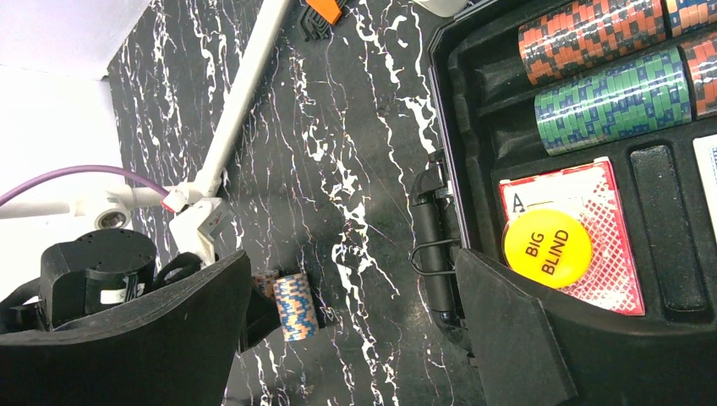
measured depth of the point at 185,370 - 9.0 cm
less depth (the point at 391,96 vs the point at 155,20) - the point at 391,96
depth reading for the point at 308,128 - 40.7 cm
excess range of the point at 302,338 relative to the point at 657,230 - 22.7 cm
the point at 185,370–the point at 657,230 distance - 25.1 cm
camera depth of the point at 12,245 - 69.0 cm
